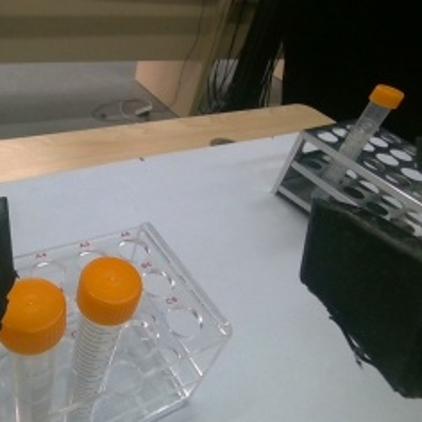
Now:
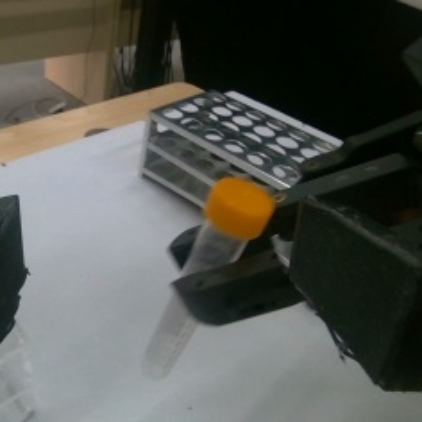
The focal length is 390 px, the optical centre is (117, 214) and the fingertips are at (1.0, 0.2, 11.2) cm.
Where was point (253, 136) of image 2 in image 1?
[412, 172]
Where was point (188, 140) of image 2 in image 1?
[340, 164]
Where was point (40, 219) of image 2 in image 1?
[177, 218]
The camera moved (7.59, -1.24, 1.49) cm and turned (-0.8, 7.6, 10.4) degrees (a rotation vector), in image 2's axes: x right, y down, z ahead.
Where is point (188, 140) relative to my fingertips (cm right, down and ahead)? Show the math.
Same point in image 1: (340, 164)
Lens distortion: small
Corrected for the turn = (340, 164) rotated by (0.8, -7.6, -10.4) degrees = (264, 129)
Disparity in x = 264 - 188 = 76 px
Pixels from centre = 264 - 117 = 147 px
Depth = (focal length · move right - pixels from centre · move ahead) / disparity = (390 · 7.59 - 147 · 1.49) / 76 = (2960.1 - 219.03) / 76 = 2741.07 / 76 = 36.1 cm
Right of the camera = (x - centre x) · depth / focal length = (188 - 117) · 36.1 / 390 = 6.6 cm
Down from the camera = (y - centre y) · depth / focal length = (140 - 214) · 36.1 / 390 = -6.8 cm
From the fingertips = (right, down, depth) - fingertips = (6.6, -6.8, 36.1) - (1.0, 0.2, 11.2) = (5.6, -7.0, 24.9) cm
Would the fingertips close on that exact spot? no
